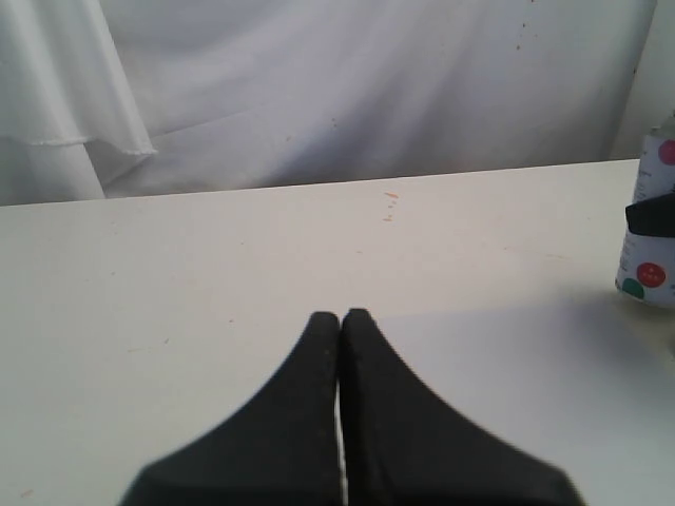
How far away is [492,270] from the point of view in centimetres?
50.5

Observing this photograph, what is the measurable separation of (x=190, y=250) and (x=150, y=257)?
42mm

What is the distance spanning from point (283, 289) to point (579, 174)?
447mm

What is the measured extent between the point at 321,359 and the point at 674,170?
339 millimetres

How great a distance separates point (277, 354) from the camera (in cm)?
41.5

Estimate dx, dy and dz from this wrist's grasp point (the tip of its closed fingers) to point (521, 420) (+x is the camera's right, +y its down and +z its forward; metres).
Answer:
(0.121, 0.094, 0.227)

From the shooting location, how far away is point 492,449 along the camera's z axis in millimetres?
63

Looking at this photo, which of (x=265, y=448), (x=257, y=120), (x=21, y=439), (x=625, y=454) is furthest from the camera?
(x=257, y=120)

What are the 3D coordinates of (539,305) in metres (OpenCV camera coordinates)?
(0.177, 0.066, 0.454)

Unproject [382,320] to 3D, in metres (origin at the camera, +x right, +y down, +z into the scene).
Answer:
(0.040, 0.078, 0.445)

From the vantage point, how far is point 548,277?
489 millimetres

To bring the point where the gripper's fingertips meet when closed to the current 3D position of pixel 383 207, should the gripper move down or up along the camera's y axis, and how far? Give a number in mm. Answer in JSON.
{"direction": "up", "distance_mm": 60}

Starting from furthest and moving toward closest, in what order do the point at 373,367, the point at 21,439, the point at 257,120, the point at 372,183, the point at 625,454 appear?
the point at 257,120 > the point at 372,183 > the point at 21,439 > the point at 625,454 > the point at 373,367

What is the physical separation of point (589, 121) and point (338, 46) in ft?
1.41

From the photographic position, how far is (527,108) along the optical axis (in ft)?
2.77

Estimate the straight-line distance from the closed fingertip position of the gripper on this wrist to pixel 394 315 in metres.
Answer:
0.34

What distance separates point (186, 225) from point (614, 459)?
0.49 metres

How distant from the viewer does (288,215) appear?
637 millimetres

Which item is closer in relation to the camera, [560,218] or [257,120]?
[560,218]

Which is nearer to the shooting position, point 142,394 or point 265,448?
point 265,448

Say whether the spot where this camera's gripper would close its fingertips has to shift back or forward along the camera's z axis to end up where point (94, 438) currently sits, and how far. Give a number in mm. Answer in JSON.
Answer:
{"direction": "forward", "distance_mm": 235}

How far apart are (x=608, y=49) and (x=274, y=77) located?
0.51 meters

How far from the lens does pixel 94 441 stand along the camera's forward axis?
0.35 meters

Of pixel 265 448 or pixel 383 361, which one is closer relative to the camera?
pixel 265 448

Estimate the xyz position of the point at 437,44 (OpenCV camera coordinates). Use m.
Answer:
(0.153, -0.279, 0.788)

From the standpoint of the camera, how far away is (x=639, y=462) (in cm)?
31.4

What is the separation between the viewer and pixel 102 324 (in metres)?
0.47
